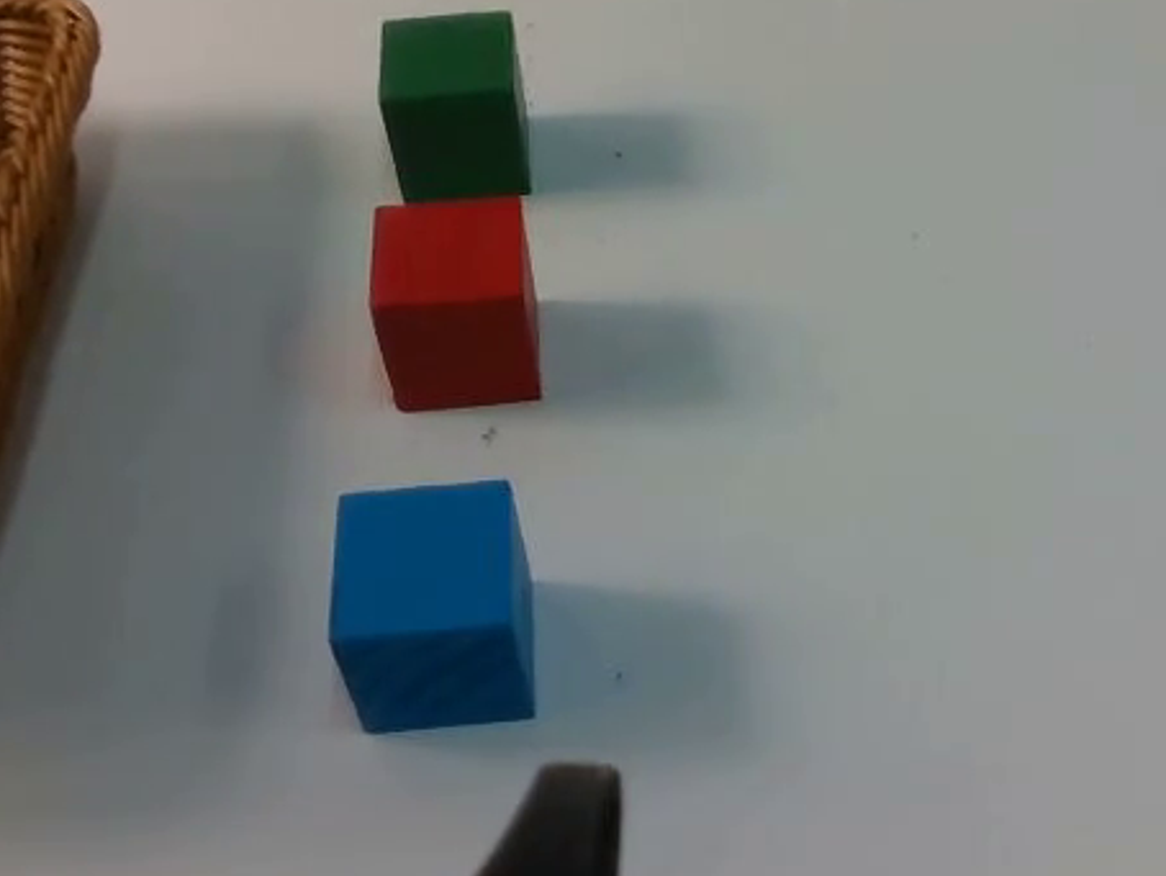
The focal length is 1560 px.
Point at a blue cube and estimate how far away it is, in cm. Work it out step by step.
Pixel: (430, 592)
Endpoints: (421, 486), (438, 725)
Apparent size = sqrt((438 - 421)**2 + (725 - 486)**2) = 240 px
True size ~ 6.7 cm
Distance = focal length * true size / apparent size = 1560 * 6.7 / 240 = 43.5 cm
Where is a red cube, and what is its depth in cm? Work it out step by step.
Pixel: (453, 283)
Endpoints: (445, 204), (461, 406)
Apparent size = sqrt((461 - 445)**2 + (406 - 204)**2) = 203 px
True size ~ 6.7 cm
Distance = focal length * true size / apparent size = 1560 * 6.7 / 203 = 51.5 cm
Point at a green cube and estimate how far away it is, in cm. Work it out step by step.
Pixel: (453, 80)
Endpoints: (384, 112), (522, 101)
Apparent size = sqrt((522 - 384)**2 + (112 - 101)**2) = 138 px
True size ~ 5.0 cm
Distance = focal length * true size / apparent size = 1560 * 5.0 / 138 = 56.5 cm
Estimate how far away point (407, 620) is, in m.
0.411
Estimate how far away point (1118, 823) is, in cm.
41.6
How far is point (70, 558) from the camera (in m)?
0.493
